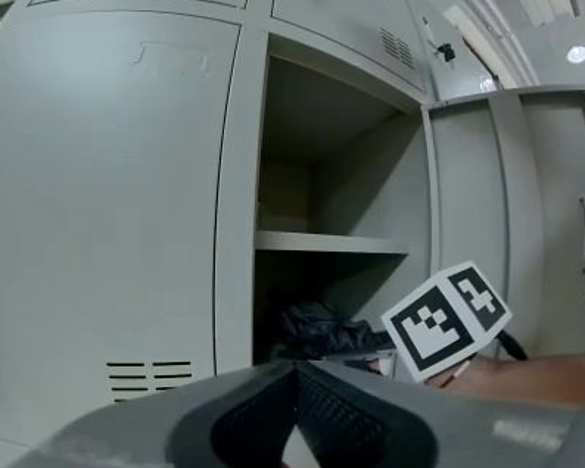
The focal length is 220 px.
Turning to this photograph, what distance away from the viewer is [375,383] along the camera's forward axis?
78 millimetres

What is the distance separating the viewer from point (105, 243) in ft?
0.421

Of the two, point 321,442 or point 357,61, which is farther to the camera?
point 357,61

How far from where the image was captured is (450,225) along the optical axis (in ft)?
0.890

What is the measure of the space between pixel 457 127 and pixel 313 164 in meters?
0.405

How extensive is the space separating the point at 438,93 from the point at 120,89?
44.5cm

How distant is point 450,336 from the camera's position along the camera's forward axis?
0.138 meters

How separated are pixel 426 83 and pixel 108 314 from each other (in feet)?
1.664

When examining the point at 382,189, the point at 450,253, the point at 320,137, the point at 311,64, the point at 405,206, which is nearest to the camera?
the point at 311,64

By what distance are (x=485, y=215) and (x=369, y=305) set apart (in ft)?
0.829

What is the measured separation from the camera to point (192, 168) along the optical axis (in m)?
0.158

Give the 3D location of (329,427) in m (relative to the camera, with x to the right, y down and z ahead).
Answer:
(0.016, 0.079, 0.072)

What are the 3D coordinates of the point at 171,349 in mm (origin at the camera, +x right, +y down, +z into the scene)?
(-91, 87, 142)

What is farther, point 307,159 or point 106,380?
point 307,159

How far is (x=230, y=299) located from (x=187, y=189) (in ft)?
0.298

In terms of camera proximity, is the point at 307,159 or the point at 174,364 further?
the point at 307,159

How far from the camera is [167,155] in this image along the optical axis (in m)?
0.150

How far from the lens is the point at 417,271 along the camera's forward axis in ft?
1.027

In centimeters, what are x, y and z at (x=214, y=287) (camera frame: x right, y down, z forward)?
(-5.9, 4.1, 16.0)

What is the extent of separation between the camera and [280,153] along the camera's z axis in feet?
1.820

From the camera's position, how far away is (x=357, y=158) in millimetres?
459

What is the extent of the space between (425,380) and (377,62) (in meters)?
0.371

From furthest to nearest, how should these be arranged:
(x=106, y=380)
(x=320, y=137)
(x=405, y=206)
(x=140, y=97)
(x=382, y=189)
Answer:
(x=320, y=137)
(x=382, y=189)
(x=405, y=206)
(x=140, y=97)
(x=106, y=380)
